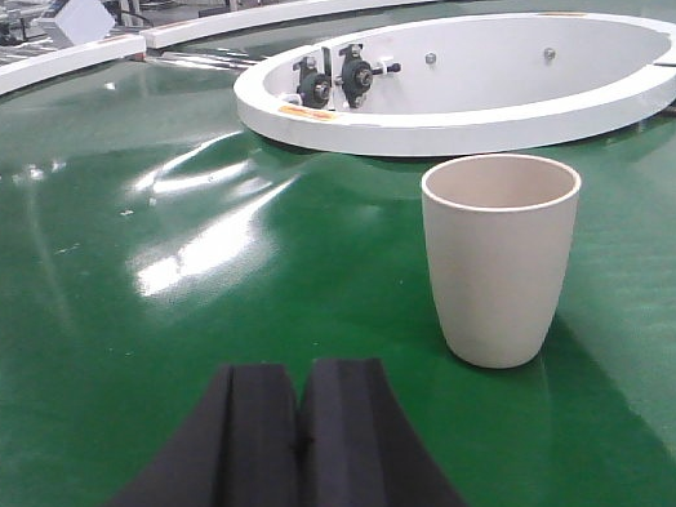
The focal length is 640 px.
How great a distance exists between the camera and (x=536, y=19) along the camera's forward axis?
1086 millimetres

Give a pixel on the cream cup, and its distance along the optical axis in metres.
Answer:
(501, 258), 0.315 metres

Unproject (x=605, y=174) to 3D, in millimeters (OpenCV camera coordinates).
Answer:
(233, -69, 576)

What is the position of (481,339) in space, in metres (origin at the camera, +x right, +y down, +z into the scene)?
(0.076, 0.046, 0.347)

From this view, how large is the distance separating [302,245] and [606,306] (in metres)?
0.22

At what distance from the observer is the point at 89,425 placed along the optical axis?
13.50 inches

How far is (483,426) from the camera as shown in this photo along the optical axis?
32.3cm

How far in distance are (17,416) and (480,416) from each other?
25.4cm

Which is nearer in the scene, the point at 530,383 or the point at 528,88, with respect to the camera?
the point at 530,383

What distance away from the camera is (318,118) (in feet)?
2.25

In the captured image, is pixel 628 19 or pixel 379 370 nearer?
pixel 379 370

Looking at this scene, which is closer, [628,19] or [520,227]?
[520,227]

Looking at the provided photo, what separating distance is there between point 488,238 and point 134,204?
16.25 inches

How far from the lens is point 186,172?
0.69 meters

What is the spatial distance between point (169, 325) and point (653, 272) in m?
0.32

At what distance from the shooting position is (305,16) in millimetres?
1546

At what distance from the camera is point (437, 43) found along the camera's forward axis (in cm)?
113.6

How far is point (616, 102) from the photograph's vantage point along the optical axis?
0.65 metres
